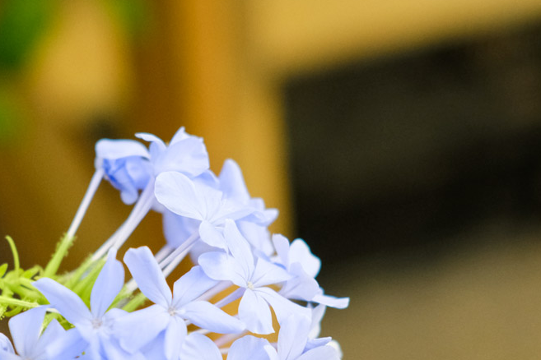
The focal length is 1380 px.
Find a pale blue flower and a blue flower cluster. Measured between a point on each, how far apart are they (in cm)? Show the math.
Pale blue flower: pixel (171, 307), depth ≈ 28.6 cm
Blue flower cluster: pixel (166, 348), depth ≈ 27.7 cm
Offset across the image ≈ 0.8 cm
Depth offset = 28.6 − 27.7 = 0.9 cm
Total distance = √(offset across the image² + depth offset²) = √(0.8² + 0.9²) = 1.2 cm
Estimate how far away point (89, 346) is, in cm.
27.5
